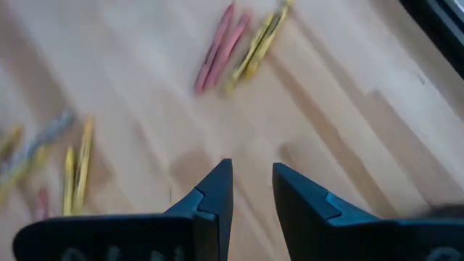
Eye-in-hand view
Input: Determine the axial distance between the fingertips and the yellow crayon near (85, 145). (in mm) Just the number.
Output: 106
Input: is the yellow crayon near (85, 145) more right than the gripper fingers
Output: No.
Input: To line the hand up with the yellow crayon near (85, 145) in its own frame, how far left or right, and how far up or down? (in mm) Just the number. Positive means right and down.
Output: -152, 35
